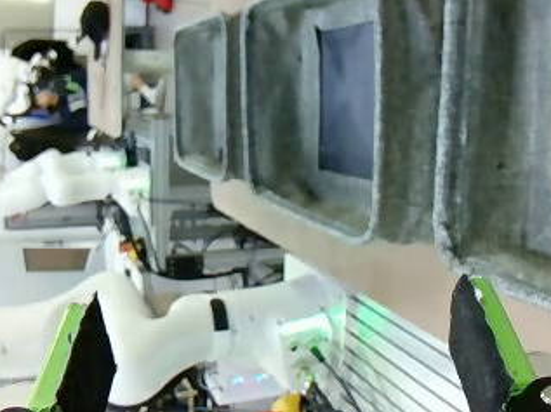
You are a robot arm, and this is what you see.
Report the depth value at the spot at (358, 374).
1: 37.7 inches
2: 21.3 inches
3: 12.0 inches
1: 37.7 inches

The spot at (367, 350): less than 20 inches from camera?
1: Yes
2: No
2: No

Tell me the distance from the camera to the spot at (179, 346).
1: 12.6 inches
2: 37.1 inches
3: 21.6 inches
2: 37.1 inches

between the spot at (421, 244) and the spot at (310, 360) which is further from camera
1: the spot at (421, 244)
2: the spot at (310, 360)
2: the spot at (310, 360)

From where this photo was taken, how far away is the spot at (369, 367)?
1: 19.0 inches
2: 36.6 inches
2: 36.6 inches

